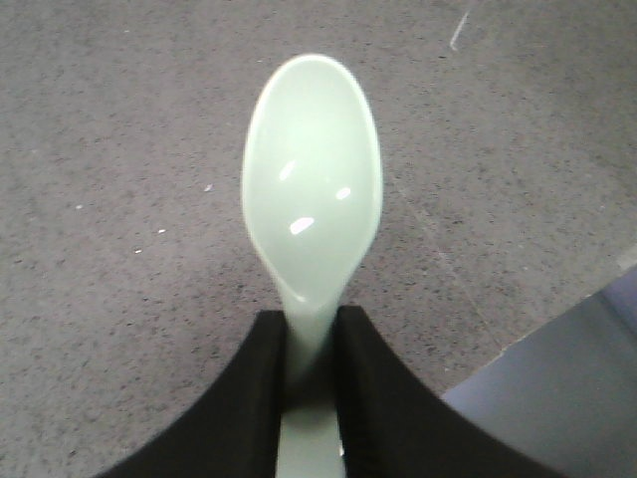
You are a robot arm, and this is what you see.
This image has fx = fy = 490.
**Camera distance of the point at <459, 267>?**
0.420 metres

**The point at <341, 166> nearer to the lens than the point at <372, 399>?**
no

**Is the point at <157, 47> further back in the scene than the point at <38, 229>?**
yes

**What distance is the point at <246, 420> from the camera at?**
0.072 metres

